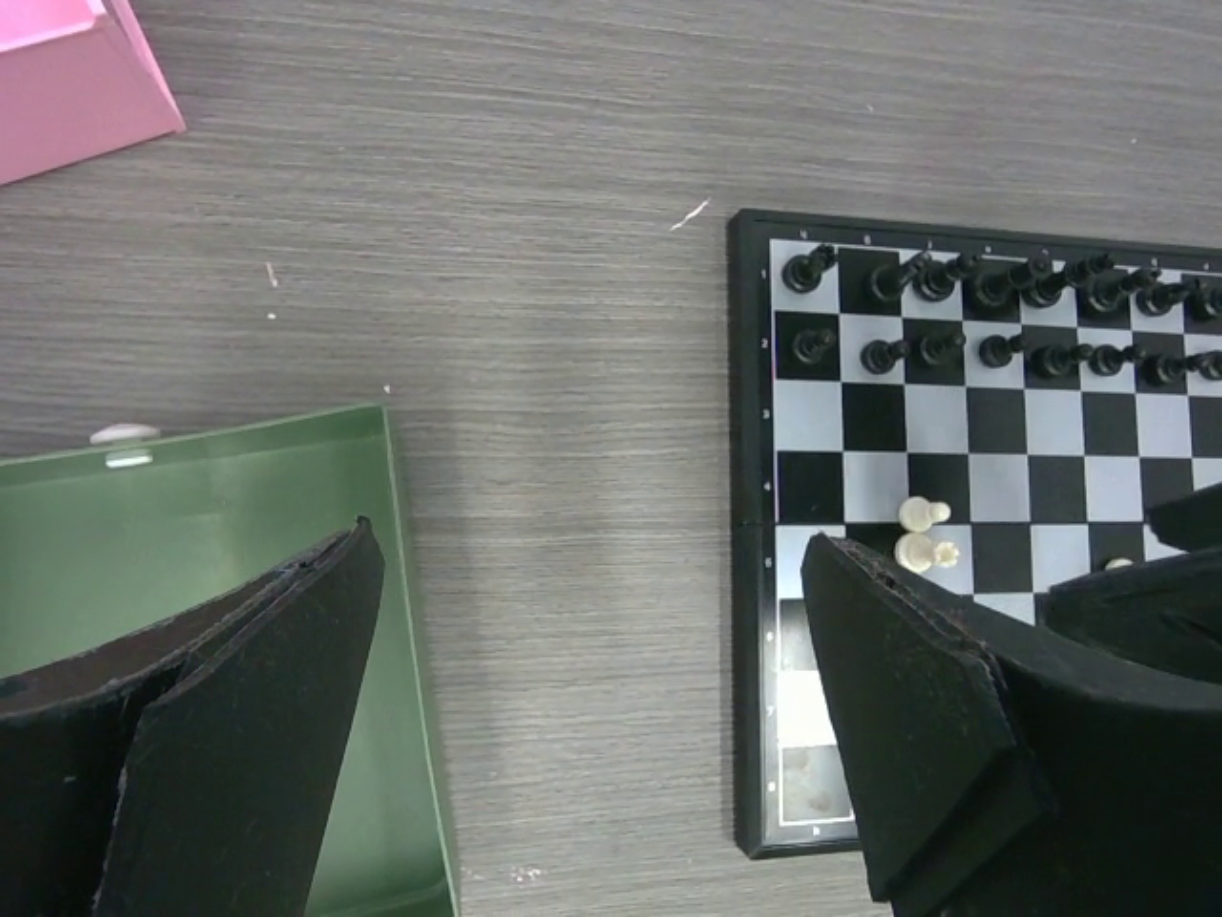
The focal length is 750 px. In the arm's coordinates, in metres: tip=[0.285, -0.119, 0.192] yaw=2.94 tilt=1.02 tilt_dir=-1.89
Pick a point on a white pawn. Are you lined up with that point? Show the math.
White pawn: at (919, 514)
Spot straight below the gripper: (522, 559)
Offset right in the image ≈ 0.172 m
Offset up in the image ≈ 0.019 m
Image right, in the arm's axes = (cos(yaw), sin(yaw)) = (cos(2.94), sin(2.94)) = (-0.980, 0.200)
Image up, in the arm's axes = (-sin(yaw), cos(yaw)) = (-0.200, -0.980)
Move = offset right × image right + offset up × image up = 0.172 × (-0.980, 0.200) + 0.019 × (-0.200, -0.980) = (-0.172, 0.016) m
New position = tip + move = (0.285, -0.119) + (-0.172, 0.016) = (0.113, -0.103) m
Length of the move = √((-0.172)² + 0.016²) = 0.173 m
Lined up (within 0.02 m)? 0.173 ≥ 0.02, so no
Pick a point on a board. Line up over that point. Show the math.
Board: at (1051, 469)
Spot straight below the gripper: (522, 559)
Offset right in the image ≈ 0.247 m
Offset up in the image ≈ 0.041 m
Image right, in the arm's axes = (cos(yaw), sin(yaw)) = (cos(2.94), sin(2.94)) = (-0.980, 0.200)
Image up, in the arm's axes = (-sin(yaw), cos(yaw)) = (-0.200, -0.980)
Move = offset right × image right + offset up × image up = 0.247 × (-0.980, 0.200) + 0.041 × (-0.200, -0.980) = (-0.250, 0.009) m
New position = tip + move = (0.285, -0.119) + (-0.250, 0.009) = (0.035, -0.110) m
Length of the move = √((-0.250)² + 0.009²) = 0.250 m
Lined up already (within 0.02 m)? 0.250 ≥ 0.02, so no
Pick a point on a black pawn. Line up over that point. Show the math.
Black pawn: at (804, 272)
Spot straight below the gripper: (522, 559)
Offset right in the image ≈ 0.118 m
Offset up in the image ≈ 0.123 m
Image right, in the arm's axes = (cos(yaw), sin(yaw)) = (cos(2.94), sin(2.94)) = (-0.980, 0.200)
Image up, in the arm's axes = (-sin(yaw), cos(yaw)) = (-0.200, -0.980)
Move = offset right × image right + offset up × image up = 0.118 × (-0.980, 0.200) + 0.123 × (-0.200, -0.980) = (-0.140, -0.097) m
New position = tip + move = (0.285, -0.119) + (-0.140, -0.097) = (0.145, -0.216) m
Length of the move = √((-0.140)² + (-0.097)²) = 0.170 m
Lined up already (within 0.02 m)? 0.170 ≥ 0.02, so no
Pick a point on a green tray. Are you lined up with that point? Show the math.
Green tray: at (128, 533)
Spot straight below the gripper: (522, 559)
Offset right in the image ≈ -0.155 m
Offset up in the image ≈ 0.010 m
Image right, in the arm's axes = (cos(yaw), sin(yaw)) = (cos(2.94), sin(2.94)) = (-0.980, 0.200)
Image up, in the arm's axes = (-sin(yaw), cos(yaw)) = (-0.200, -0.980)
Move = offset right × image right + offset up × image up = -0.155 × (-0.980, 0.200) + 0.010 × (-0.200, -0.980) = (0.150, -0.041) m
New position = tip + move = (0.285, -0.119) + (0.150, -0.041) = (0.435, -0.160) m
Length of the move = √(0.150² + (-0.041)²) = 0.156 m
Lined up (within 0.02 m)? 0.156 ≥ 0.02, so no
